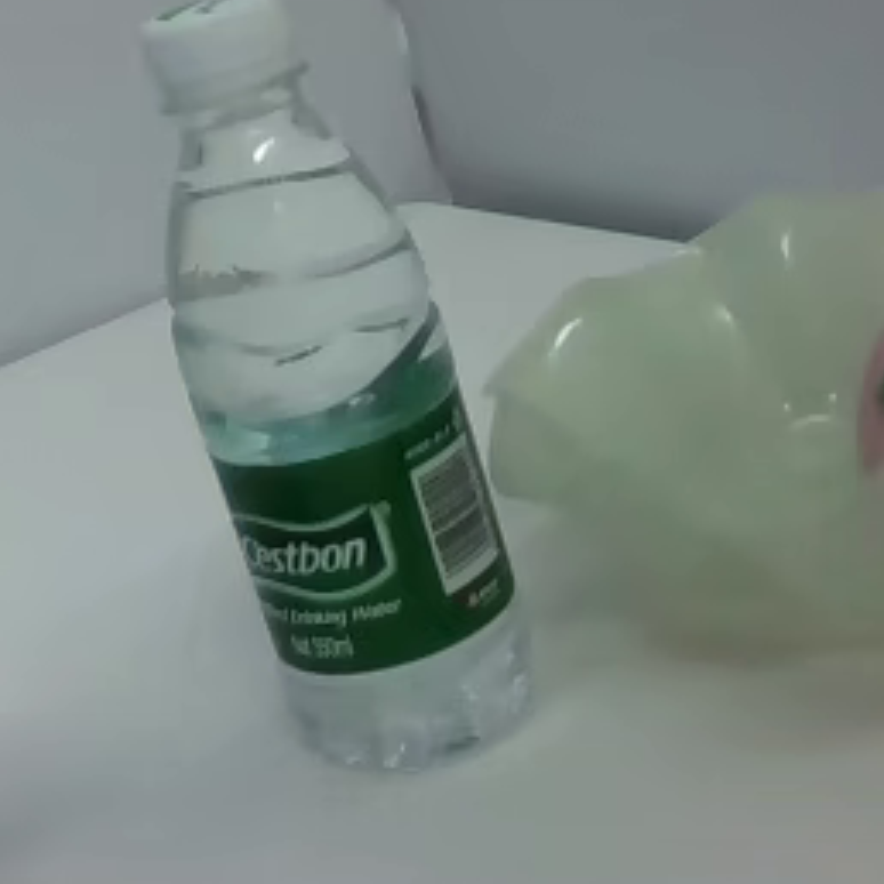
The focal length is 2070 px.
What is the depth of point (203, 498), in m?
0.684
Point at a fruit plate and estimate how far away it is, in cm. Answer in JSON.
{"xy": [676, 409], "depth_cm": 57.2}
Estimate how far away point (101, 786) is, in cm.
51.3
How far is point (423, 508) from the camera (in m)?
0.452
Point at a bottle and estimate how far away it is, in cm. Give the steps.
Pixel: (303, 316)
Edges: (203, 5), (443, 760)
Size in pixels = √((443 − 203)² + (760 − 5)²) = 792 px
Real size ≈ 17.8 cm
Depth = focal length × real size / size in pixels = 2070 × 17.8 / 792 = 46.5 cm
